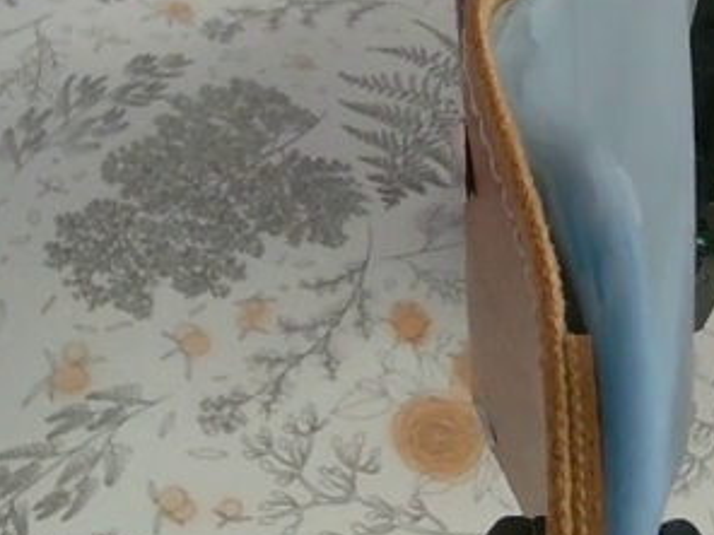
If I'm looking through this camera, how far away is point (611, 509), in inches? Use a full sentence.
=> The distance from the camera to point (611, 509) is 2.9 inches.
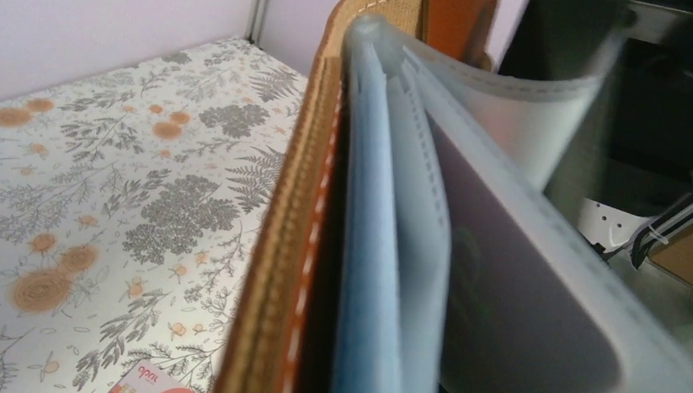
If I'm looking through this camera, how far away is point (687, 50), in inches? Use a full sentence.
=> The distance from the camera to point (687, 50) is 4.1 inches.
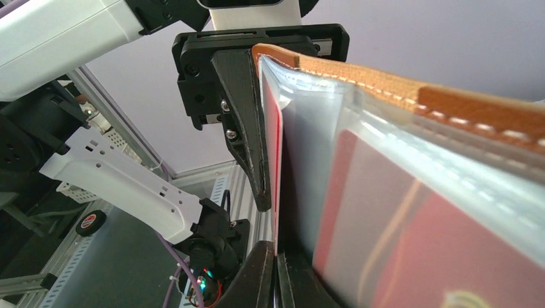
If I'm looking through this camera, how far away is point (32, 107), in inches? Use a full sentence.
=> The distance from the camera to point (32, 107) is 11.4 inches.
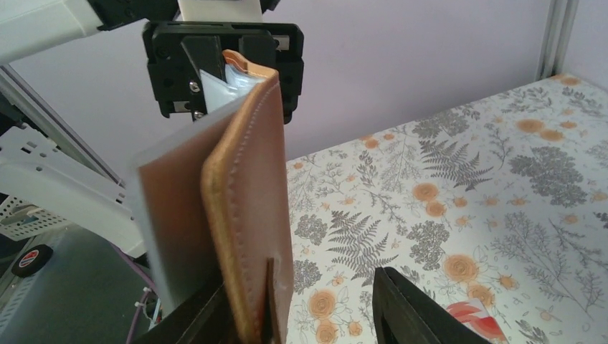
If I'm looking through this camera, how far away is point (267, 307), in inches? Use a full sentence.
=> The distance from the camera to point (267, 307) is 3.3 inches.
